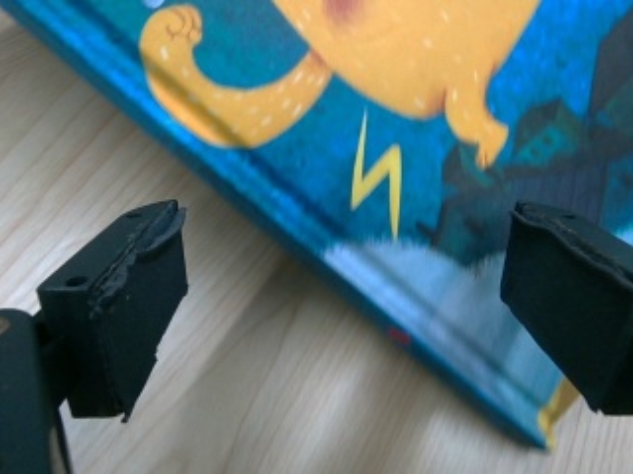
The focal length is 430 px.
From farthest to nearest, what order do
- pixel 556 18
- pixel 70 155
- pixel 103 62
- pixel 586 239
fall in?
pixel 70 155
pixel 103 62
pixel 556 18
pixel 586 239

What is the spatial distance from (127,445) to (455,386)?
8.5 centimetres

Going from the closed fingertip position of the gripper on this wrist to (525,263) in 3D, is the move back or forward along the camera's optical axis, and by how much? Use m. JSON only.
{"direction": "back", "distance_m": 0.026}

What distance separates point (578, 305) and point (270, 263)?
0.083m

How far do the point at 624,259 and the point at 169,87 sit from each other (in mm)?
108

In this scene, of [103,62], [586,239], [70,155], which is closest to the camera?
[586,239]

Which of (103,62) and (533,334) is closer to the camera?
(533,334)

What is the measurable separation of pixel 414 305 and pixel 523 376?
0.103 feet

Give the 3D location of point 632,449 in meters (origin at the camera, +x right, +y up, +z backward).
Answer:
(0.086, -0.058, -0.116)

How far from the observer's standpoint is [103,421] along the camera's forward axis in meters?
0.106

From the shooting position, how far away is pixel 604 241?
0.071m

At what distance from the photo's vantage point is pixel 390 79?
0.099 m

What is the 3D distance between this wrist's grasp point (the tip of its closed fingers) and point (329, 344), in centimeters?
3.1

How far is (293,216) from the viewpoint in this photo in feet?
0.337

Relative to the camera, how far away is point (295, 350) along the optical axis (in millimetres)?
120

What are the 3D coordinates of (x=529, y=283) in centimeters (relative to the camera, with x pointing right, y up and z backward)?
(4.2, -0.9, -8.5)

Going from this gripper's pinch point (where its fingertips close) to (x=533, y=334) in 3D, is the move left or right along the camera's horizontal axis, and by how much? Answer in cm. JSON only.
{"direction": "right", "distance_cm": 3.3}

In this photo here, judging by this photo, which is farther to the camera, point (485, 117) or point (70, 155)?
point (70, 155)

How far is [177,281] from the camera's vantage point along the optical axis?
85 mm

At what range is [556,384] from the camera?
101 millimetres

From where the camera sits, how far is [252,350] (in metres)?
0.118

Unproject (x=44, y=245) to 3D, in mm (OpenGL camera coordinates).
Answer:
(-81, -3, -126)

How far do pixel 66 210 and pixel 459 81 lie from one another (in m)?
0.119

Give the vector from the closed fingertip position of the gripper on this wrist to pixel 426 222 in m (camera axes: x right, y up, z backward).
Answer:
(0.015, 0.005, 0.014)

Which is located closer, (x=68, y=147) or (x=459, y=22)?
(x=459, y=22)

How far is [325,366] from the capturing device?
119mm

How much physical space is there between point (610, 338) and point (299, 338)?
0.251 ft
